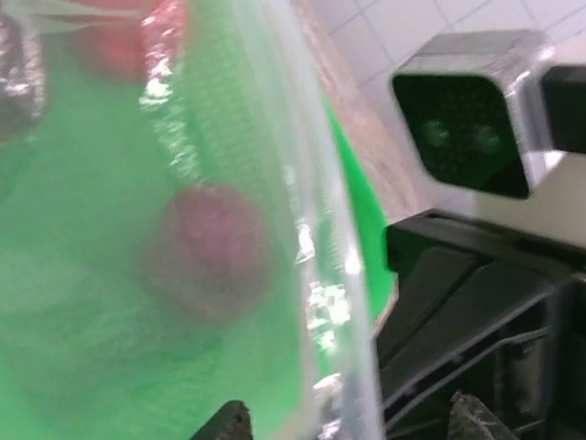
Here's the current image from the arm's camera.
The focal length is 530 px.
Can you tell how far the surface at 422,376 is from the camera?
(a) 10cm
(b) 13cm
(b) 13cm
the surface at 347,114 further than 40cm from cam
(a) No
(b) Yes
(b) Yes
Which sits further from the lens, the surface at 579,144 or the surface at 385,167?
(a) the surface at 385,167
(b) the surface at 579,144
(a) the surface at 385,167
